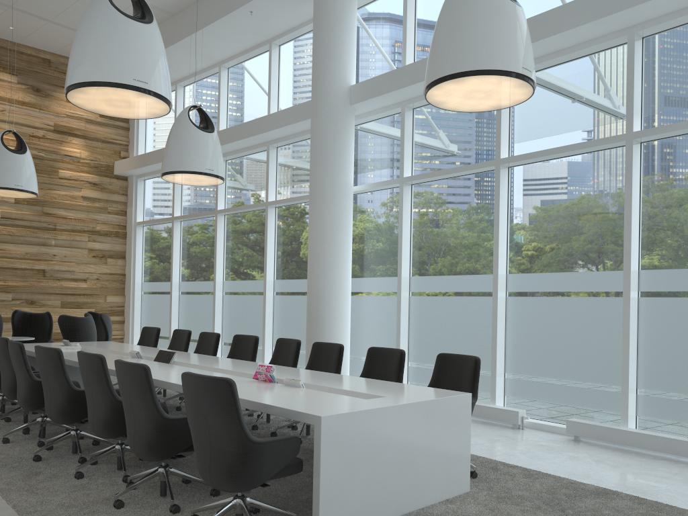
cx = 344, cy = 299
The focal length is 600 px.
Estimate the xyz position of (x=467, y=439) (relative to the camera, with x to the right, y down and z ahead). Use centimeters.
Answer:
(91, 103, 439)

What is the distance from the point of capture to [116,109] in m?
5.35

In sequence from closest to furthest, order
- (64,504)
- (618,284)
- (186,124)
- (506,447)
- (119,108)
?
(64,504)
(119,108)
(506,447)
(618,284)
(186,124)

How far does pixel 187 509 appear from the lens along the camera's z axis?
3.91m

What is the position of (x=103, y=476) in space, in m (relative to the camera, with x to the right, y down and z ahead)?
(-1.86, 1.37, 4.59)

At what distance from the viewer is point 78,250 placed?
43.8 ft

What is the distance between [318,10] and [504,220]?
13.9 feet

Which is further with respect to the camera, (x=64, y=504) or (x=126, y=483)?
(x=126, y=483)

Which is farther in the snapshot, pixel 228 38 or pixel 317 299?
pixel 228 38

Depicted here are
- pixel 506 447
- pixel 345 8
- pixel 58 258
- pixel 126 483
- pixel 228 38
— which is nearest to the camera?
pixel 126 483

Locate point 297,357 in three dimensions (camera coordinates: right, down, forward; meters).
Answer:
(-0.52, 0.66, 6.68)

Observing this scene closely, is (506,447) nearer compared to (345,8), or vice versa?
(506,447)

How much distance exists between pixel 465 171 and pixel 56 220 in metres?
9.47

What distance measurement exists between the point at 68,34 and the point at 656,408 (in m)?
12.4

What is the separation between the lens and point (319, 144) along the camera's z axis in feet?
28.3

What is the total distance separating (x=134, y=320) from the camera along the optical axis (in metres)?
13.9

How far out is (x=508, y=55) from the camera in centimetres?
439

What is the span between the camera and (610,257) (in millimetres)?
6381

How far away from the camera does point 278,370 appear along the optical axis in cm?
565

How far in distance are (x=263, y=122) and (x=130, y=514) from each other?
780cm

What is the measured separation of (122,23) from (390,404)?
12.3ft

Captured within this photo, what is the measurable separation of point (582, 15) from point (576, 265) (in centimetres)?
259

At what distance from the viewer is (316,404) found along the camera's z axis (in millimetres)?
3799
